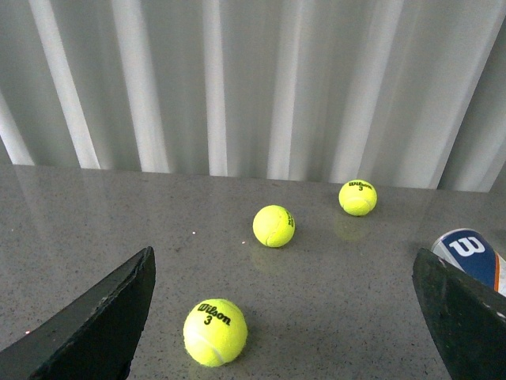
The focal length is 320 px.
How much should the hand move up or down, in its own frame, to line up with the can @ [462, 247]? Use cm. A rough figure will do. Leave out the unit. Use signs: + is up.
-17
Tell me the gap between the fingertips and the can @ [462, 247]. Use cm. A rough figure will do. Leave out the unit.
36
